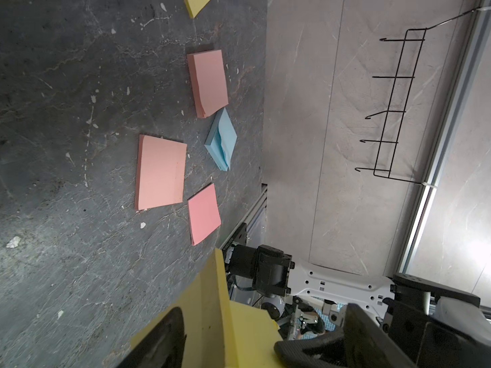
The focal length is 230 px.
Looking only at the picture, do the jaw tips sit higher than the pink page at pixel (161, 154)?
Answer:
No
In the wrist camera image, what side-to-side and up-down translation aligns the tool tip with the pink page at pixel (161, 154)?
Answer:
Left 11.9 cm and up 0.7 cm
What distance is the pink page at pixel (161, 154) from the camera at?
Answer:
26.1 cm
